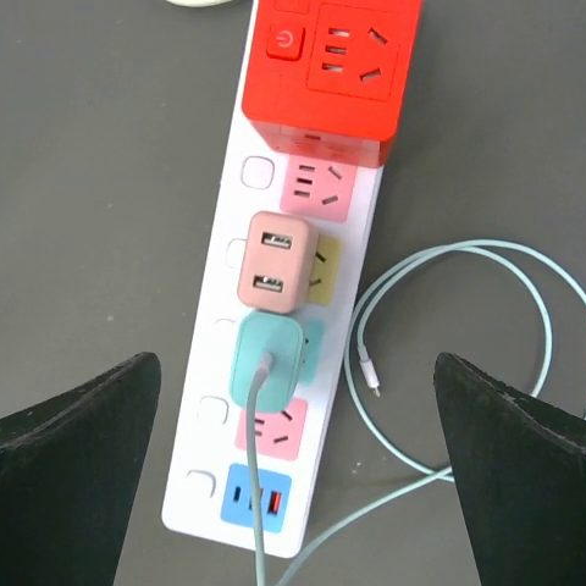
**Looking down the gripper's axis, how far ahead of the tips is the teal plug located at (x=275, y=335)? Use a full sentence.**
Along the gripper's pointing direction, the teal plug located at (x=275, y=335) lies ahead of the fingertips by 0.036 meters.

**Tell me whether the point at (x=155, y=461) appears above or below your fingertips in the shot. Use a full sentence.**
In the shot, the point at (x=155, y=461) is below the fingertips.

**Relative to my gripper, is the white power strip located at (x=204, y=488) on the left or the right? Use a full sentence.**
To grasp the white power strip located at (x=204, y=488), the jaws have to slide left.

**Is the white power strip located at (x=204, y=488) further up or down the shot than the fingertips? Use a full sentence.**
In the shot, the white power strip located at (x=204, y=488) appears further down.

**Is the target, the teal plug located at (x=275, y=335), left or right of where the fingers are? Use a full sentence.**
Relative to the end effector, the teal plug located at (x=275, y=335) falls on the left.

